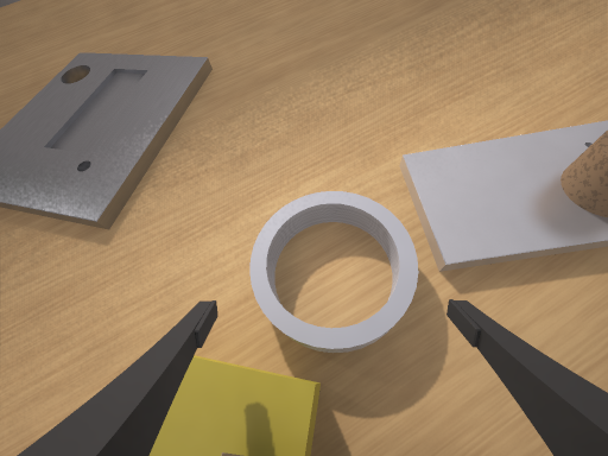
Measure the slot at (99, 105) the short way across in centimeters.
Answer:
4.4 cm
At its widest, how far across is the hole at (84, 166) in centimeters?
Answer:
1.2 cm
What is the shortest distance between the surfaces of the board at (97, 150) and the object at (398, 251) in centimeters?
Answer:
13.0 cm
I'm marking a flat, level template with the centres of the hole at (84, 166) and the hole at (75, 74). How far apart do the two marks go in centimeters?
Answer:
15.7 cm
